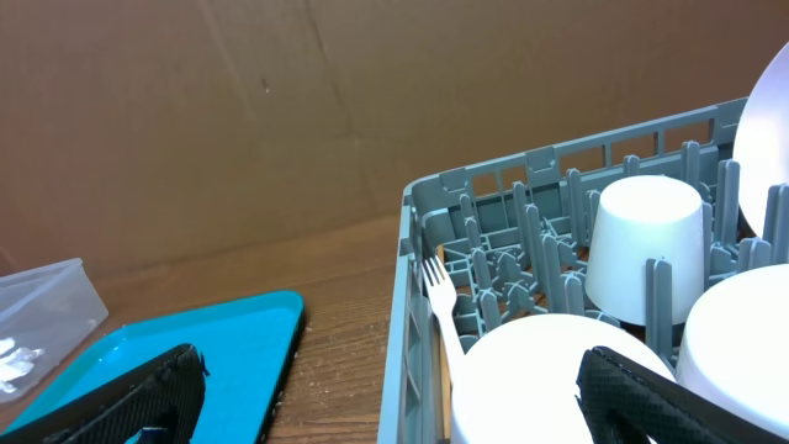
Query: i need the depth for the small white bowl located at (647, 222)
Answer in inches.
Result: roughly 10.6in
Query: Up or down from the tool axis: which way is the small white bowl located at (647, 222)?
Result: down
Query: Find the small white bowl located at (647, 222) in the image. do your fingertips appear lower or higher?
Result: lower
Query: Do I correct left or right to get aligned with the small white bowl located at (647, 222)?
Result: right
